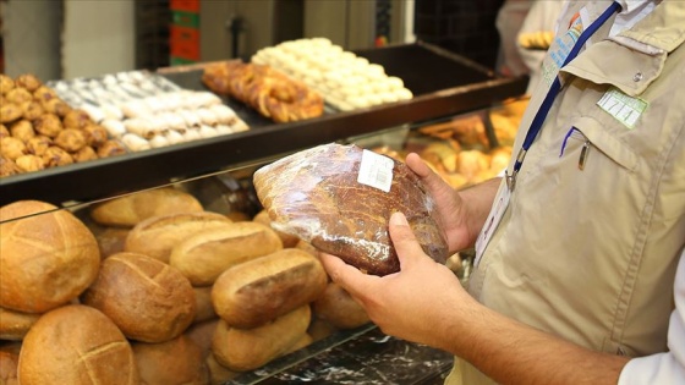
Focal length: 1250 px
Find the depth of the clear plastic bread wrapper. Round it.
1.5m
Find the depth of the oval bread loaf @ <268, 287>. Round it.
1.7m
Find the depth of the id badge. Round it.
1.6m
Find the depth of the round bread roll @ <143, 297>. Round it.
1.7m
Find the depth of the spot at pixel <529, 280>. Round it.
1.5m
Find the depth of the spot at pixel <319, 229>. Round it.
1.5m
For this image, determine the depth of the spot at pixel <547, 188>. Round it.
1.5m
What's the z-distance of the spot at pixel <641, 243> from the camera? Round it.
1.4m
